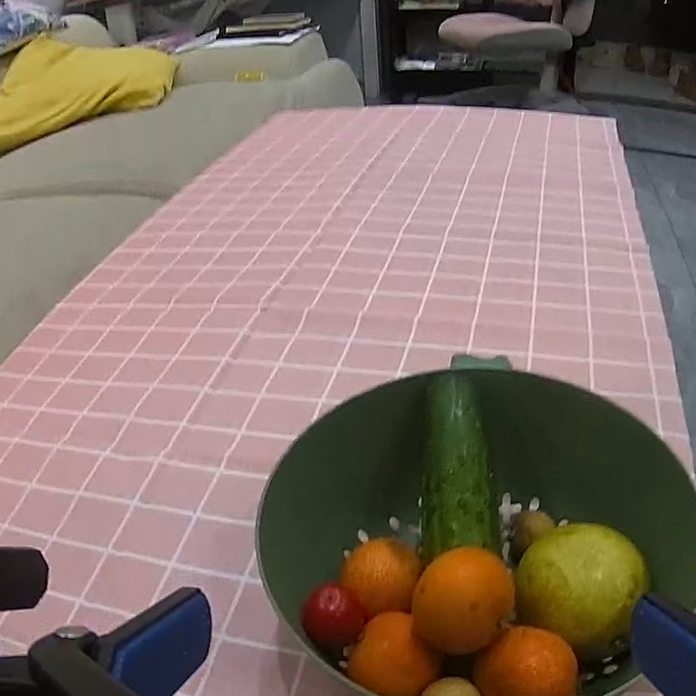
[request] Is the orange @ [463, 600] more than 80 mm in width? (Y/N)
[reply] N.
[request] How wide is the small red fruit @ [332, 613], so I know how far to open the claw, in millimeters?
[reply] Around 28 mm.
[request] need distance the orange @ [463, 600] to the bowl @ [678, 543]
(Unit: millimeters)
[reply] Around 105 mm.
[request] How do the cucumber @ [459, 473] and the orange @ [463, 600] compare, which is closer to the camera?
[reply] The orange.
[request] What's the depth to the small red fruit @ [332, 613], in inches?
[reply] Around 10.9 in.
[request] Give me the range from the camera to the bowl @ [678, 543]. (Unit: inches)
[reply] Around 11.0 in.
